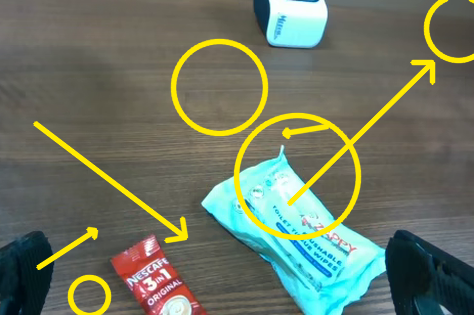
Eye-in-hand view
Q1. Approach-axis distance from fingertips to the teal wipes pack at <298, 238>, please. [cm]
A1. 10.9 cm

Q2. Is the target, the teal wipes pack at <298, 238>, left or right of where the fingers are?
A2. right

